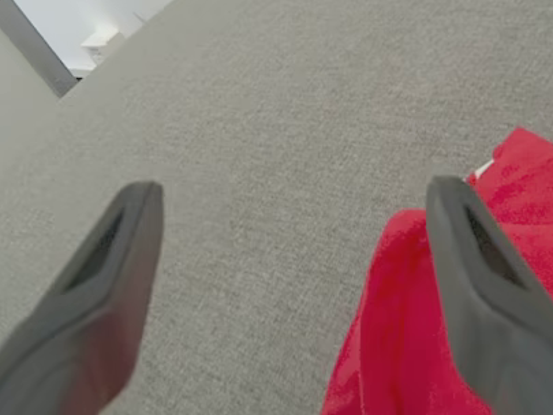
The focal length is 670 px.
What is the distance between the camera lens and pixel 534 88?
246mm

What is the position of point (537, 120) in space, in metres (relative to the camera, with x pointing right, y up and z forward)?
(0.093, 0.031, 0.232)

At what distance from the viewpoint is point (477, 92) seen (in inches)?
10.28

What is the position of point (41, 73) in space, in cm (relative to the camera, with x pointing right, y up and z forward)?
(-42.6, 24.5, 122.4)

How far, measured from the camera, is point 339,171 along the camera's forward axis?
0.891ft

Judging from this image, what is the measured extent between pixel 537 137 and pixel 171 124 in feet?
0.768

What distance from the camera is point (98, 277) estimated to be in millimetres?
91

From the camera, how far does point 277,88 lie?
35.2cm

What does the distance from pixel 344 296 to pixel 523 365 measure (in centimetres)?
15.1

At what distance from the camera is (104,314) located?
0.086m

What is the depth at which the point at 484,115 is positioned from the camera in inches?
9.82

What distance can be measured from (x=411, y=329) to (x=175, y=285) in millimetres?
133

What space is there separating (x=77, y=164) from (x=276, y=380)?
26.4cm

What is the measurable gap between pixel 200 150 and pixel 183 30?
8.30 inches

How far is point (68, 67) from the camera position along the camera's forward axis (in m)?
1.238

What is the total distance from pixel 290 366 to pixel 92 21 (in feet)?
3.753

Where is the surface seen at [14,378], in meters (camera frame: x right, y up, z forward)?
(-0.029, -0.019, 0.076)

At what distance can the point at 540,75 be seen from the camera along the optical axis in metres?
0.249
